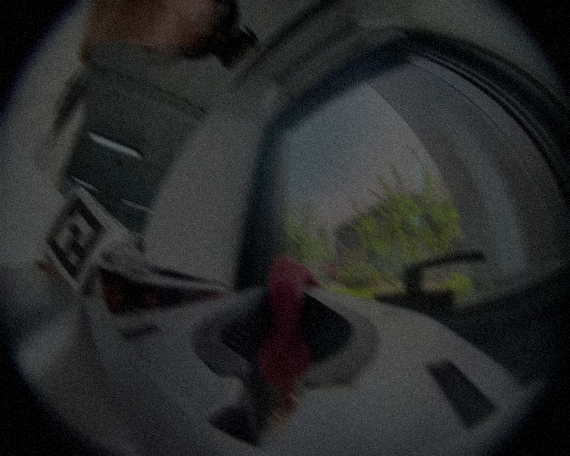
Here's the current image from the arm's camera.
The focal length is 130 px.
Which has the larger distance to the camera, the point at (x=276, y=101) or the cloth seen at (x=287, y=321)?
I'd go with the point at (x=276, y=101).
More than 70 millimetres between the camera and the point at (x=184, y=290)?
yes
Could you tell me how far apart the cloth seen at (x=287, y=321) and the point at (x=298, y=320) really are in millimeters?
Best guess: 8 millimetres.
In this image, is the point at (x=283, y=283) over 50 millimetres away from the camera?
yes
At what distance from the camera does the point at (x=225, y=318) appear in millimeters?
It's about 56 millimetres away.
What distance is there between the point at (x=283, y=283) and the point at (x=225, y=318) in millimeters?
About 43 millimetres apart.
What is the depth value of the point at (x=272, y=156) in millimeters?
Somewhere near 488 millimetres.
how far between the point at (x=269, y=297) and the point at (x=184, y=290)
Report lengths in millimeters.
Best guess: 83 millimetres.
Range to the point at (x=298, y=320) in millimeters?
It's 86 millimetres away.
